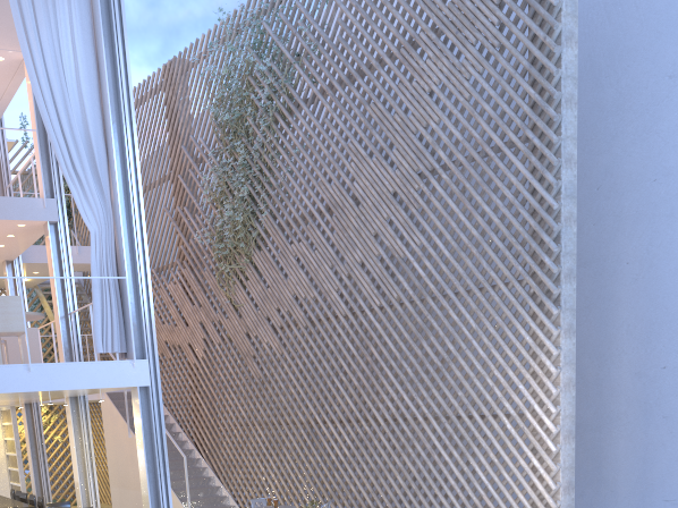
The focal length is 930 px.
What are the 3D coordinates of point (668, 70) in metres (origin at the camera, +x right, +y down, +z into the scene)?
(1.96, -0.98, 6.51)

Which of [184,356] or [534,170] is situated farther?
[184,356]

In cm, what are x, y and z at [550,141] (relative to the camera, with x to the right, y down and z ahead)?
(119, -57, 597)

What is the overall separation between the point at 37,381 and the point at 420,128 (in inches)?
115

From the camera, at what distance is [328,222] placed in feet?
25.1

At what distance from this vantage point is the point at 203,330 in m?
9.16

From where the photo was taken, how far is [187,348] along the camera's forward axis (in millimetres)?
9402

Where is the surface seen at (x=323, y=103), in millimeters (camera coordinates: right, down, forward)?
(-119, -978, 7644)

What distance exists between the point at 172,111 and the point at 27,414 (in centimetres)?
314

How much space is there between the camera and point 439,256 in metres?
6.54

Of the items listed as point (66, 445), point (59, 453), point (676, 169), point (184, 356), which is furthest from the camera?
point (66, 445)

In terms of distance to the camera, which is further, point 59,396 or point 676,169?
point 59,396

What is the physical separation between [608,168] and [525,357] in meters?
1.62

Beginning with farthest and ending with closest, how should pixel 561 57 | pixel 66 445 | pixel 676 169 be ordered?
pixel 66 445, pixel 676 169, pixel 561 57

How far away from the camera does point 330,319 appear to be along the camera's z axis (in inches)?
299

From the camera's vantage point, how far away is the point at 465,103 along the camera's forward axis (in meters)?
6.43

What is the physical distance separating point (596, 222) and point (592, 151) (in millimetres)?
453

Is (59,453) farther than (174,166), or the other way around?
(59,453)

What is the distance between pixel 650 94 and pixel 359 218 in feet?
6.50

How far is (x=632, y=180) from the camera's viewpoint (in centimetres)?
666

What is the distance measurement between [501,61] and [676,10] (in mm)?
1131

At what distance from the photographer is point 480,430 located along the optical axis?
6.18 m

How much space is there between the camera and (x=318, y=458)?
7.55 m
